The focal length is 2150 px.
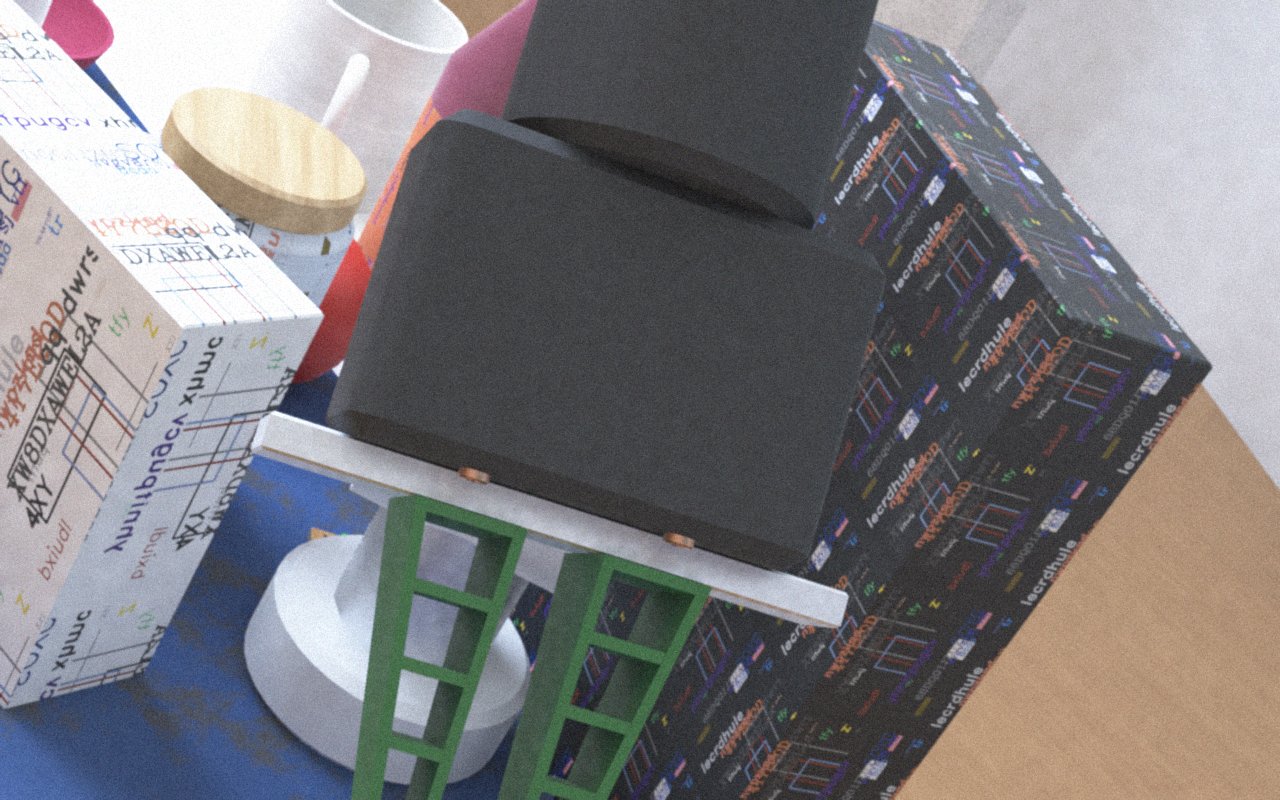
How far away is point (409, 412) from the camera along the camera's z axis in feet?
1.053

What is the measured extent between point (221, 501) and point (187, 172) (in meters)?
0.117

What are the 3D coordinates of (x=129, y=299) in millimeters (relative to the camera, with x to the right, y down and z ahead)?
(-149, -29, 627)

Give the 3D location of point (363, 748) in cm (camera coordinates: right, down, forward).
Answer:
(-4.3, 5.5, 33.8)

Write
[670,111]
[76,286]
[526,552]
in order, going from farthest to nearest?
[526,552] > [76,286] > [670,111]

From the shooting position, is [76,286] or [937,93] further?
[937,93]

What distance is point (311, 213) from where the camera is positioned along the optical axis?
732 millimetres

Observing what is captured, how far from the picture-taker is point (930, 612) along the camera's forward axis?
25.71 inches

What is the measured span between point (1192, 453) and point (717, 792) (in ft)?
10.824

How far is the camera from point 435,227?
1.064ft

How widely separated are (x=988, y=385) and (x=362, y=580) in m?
0.237

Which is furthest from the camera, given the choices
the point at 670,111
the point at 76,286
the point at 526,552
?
the point at 526,552

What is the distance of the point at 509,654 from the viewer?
778mm

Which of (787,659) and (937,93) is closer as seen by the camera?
(787,659)

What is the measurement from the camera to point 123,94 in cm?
107.4

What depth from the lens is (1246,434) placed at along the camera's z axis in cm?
403.4

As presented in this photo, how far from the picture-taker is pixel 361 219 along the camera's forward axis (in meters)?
1.090

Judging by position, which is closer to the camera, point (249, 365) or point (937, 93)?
point (249, 365)

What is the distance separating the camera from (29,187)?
2.130 ft

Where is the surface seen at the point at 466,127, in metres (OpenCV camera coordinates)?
(-0.026, -0.041, 0.327)

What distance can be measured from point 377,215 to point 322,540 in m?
0.218

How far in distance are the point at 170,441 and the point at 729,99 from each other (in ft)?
1.179

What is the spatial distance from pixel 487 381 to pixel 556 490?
0.065 ft
